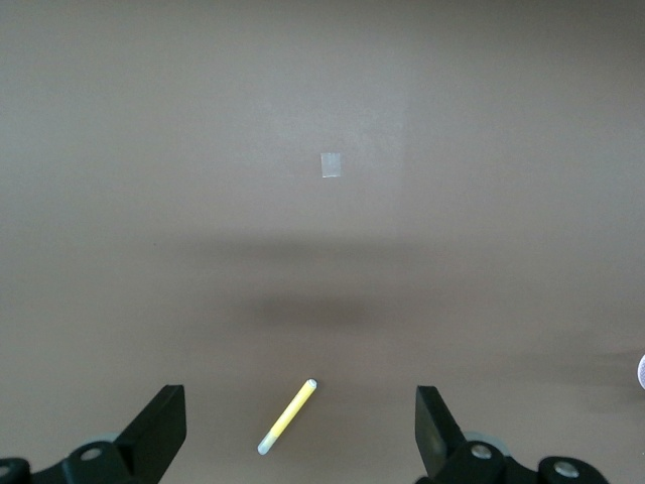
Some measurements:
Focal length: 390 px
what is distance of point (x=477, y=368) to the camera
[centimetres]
About 54.4 centimetres
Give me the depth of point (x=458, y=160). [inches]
About 19.5 inches
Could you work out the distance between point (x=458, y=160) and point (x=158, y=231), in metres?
About 0.396 metres
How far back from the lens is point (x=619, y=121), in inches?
About 19.3 inches
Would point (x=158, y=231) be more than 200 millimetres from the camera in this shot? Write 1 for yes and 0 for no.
1
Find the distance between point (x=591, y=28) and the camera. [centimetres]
About 47.1 centimetres
